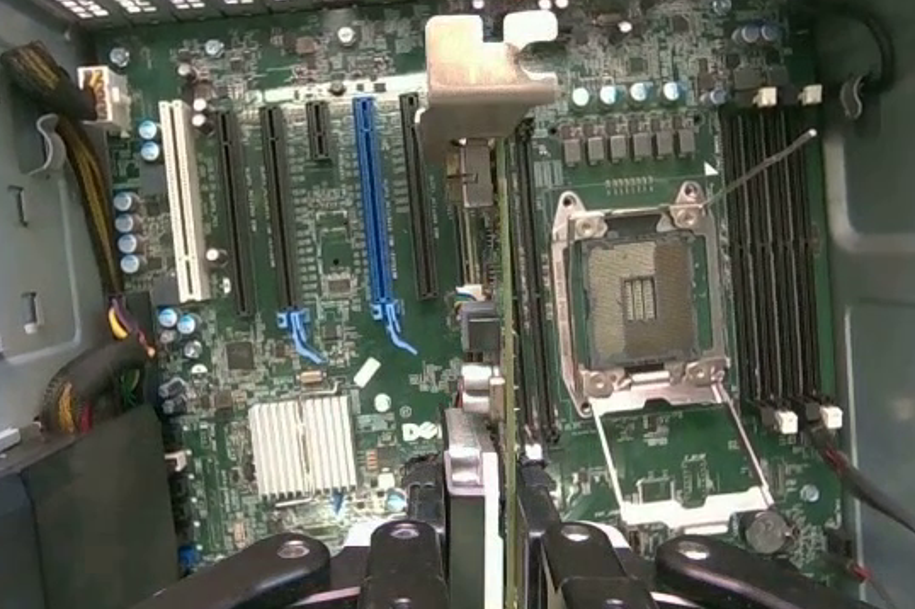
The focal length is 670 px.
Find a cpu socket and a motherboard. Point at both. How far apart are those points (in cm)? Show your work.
Cpu socket: at (636, 281), depth: about 30.3 cm
Motherboard: at (320, 266), depth: about 29.9 cm
Difference in the image plane: about 14.2 cm
Depth difference = 30.3 - 29.9 = 0.4 cm
Straight-line distance = sqrt(difference in the image plane^2 + depth difference^2) = sqrt(14.2^2 + 0.4^2) = 14.2 cm
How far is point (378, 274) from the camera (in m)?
0.29
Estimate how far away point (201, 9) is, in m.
0.28
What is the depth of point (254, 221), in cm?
29.7
